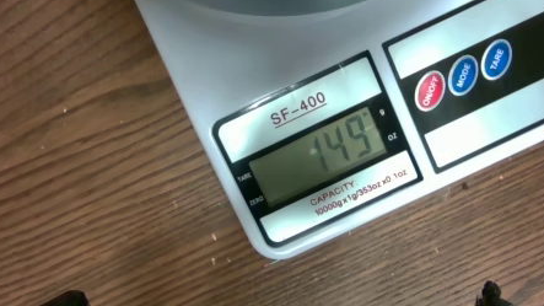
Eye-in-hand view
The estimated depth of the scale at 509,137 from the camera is 15.6 cm.
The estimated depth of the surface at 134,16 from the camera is 18.3 cm.
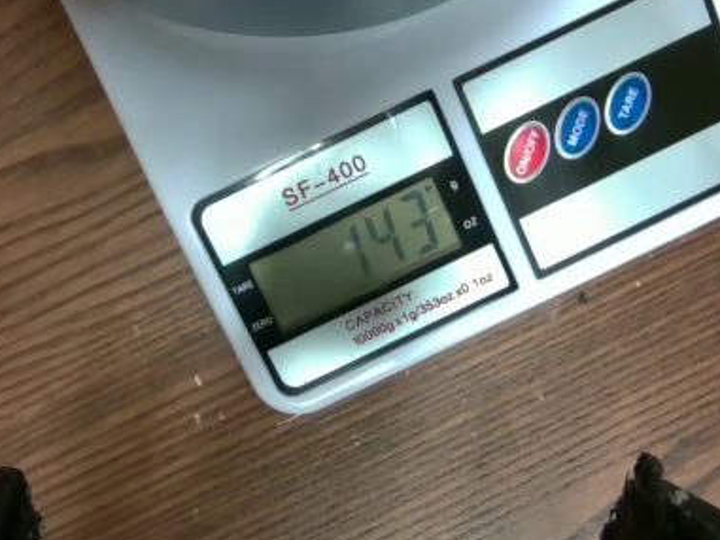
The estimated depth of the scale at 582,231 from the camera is 16.3 cm.
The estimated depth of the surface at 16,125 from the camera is 17.2 cm.
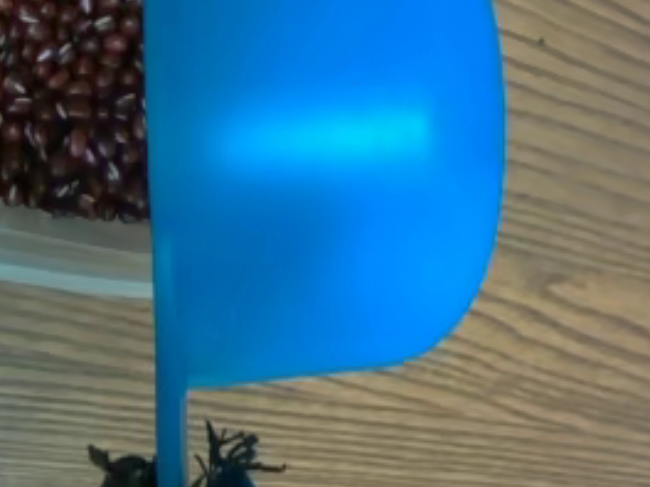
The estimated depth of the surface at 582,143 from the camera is 35.3 cm.
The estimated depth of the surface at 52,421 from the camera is 28.3 cm.
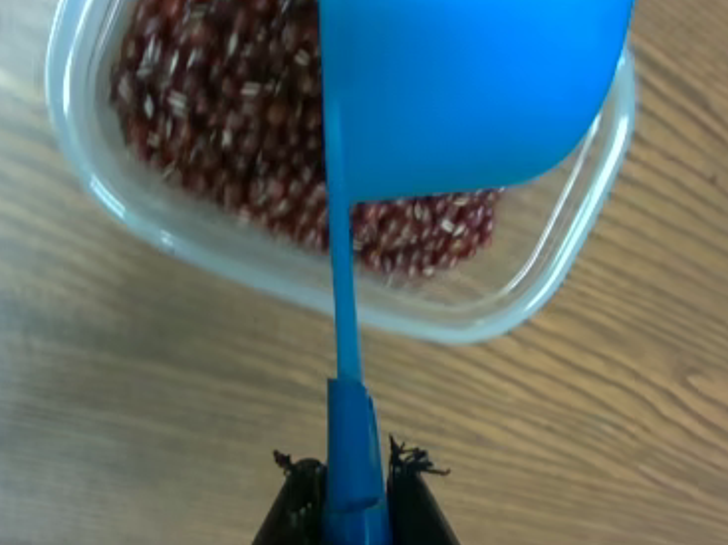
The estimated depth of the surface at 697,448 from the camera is 36.2 cm.
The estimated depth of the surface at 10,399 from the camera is 23.5 cm.
